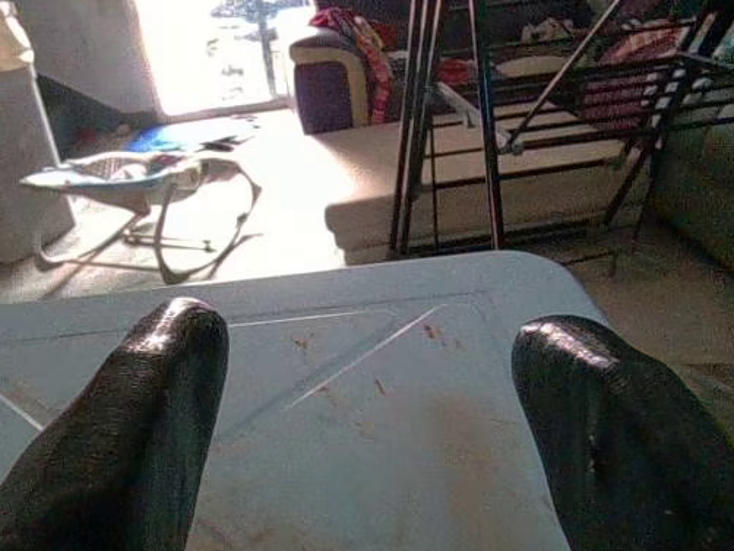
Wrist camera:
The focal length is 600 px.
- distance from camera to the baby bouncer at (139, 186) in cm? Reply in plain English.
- 138.3 cm.
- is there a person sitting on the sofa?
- no, nobody's there
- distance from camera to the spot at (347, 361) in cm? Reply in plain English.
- It's about 15.7 cm away.
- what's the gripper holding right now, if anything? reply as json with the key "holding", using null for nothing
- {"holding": null}
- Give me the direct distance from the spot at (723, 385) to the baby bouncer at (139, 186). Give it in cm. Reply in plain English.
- They're about 129.8 cm apart.
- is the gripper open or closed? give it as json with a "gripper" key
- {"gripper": "open"}
